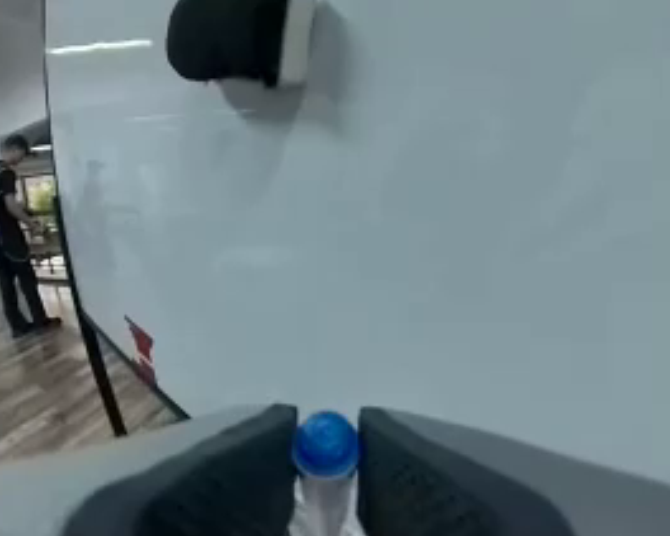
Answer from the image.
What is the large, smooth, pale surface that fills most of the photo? It is a whiteboard.
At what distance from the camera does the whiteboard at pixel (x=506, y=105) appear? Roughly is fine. 134 mm
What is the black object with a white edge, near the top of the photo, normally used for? It is normally used for wiping marker ink off a board.
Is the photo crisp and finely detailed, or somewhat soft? The photo is somewhat soft, with little fine detail.
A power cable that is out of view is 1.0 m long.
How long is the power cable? 1.0 m
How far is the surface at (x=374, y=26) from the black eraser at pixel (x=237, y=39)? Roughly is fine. 73 mm
